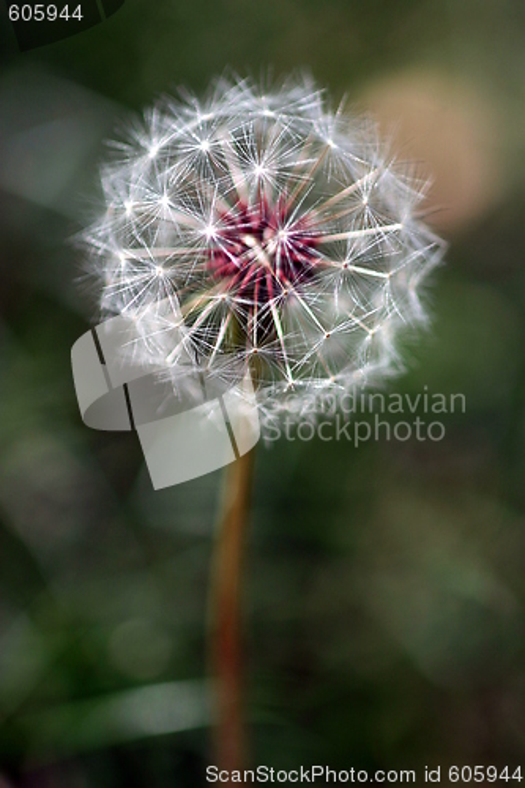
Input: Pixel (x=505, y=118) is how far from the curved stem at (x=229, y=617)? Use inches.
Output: 3.1 inches
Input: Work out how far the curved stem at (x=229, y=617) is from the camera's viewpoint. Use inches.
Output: 4.8 inches
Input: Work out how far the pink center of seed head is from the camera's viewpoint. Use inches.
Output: 3.9 inches
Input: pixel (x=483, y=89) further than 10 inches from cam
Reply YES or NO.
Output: NO
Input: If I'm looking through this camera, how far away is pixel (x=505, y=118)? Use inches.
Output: 5.0 inches
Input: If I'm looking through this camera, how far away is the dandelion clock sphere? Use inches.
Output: 3.9 inches
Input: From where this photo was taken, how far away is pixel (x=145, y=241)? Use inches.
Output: 4.1 inches
